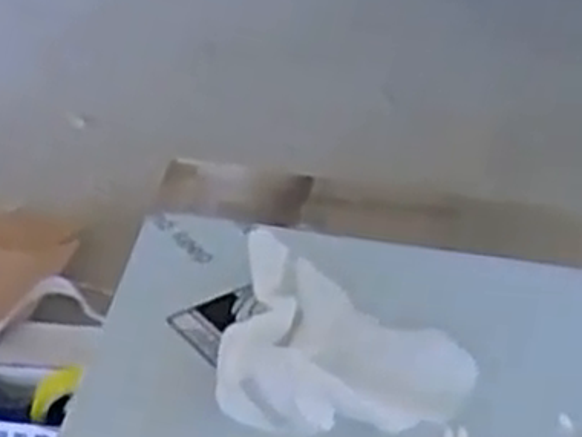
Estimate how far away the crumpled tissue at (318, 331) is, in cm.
55.8
